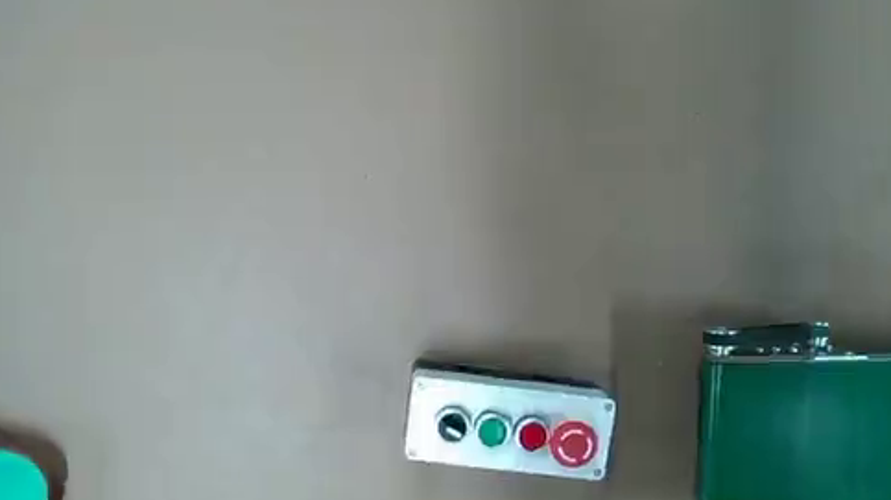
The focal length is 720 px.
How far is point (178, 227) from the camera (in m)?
0.636
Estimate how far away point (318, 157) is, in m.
0.632
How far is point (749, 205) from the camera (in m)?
0.646
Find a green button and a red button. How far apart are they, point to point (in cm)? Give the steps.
Green button: at (495, 428), depth: about 58.5 cm
Red button: at (572, 443), depth: about 57.8 cm
Offset across the image: about 6.3 cm
Depth offset = 58.5 - 57.8 = 0.7 cm
Distance = sqrt(offset across the image^2 + depth offset^2) = sqrt(6.3^2 + 0.7^2) = 6.3 cm
